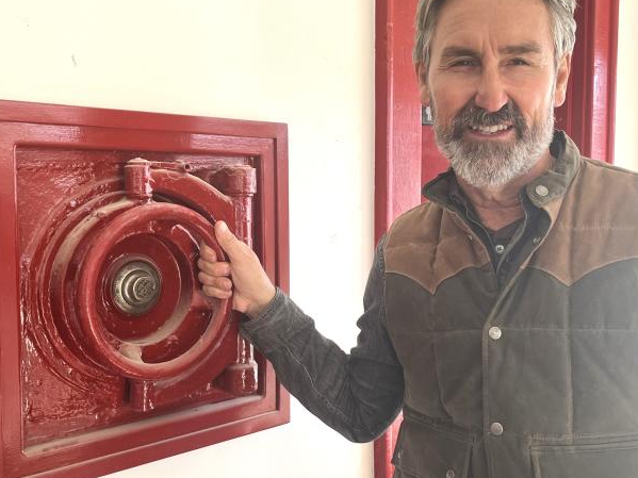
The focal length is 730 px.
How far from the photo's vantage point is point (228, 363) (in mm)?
1306

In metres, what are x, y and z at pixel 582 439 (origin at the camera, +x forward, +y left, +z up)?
(1.09, -0.40, -0.30)

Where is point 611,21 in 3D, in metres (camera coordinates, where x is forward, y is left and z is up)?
(2.24, -0.90, 0.67)

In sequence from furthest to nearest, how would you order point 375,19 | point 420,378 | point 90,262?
point 375,19 → point 420,378 → point 90,262

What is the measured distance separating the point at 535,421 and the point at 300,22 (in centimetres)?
86

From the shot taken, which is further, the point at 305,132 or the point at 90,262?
the point at 305,132

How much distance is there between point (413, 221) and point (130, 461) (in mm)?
651

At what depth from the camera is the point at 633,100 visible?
2.39m

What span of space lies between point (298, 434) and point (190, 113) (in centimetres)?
68

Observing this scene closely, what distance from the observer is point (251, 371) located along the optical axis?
1326mm

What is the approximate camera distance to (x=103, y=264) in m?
1.13

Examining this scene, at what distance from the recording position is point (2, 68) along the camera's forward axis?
41.6 inches

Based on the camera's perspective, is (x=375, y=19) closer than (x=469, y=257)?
No

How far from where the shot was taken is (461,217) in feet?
3.99

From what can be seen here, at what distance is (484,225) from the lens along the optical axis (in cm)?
125

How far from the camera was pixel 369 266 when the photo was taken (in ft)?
5.29

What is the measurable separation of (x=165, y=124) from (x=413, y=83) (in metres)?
0.64

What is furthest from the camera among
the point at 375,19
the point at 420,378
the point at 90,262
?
the point at 375,19

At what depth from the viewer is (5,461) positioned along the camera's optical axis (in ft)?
3.43

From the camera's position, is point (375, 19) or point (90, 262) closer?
point (90, 262)

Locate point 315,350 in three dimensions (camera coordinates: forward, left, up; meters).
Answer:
(1.34, 0.01, -0.21)

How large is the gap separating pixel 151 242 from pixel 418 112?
0.72m

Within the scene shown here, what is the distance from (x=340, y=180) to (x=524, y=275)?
20.4 inches
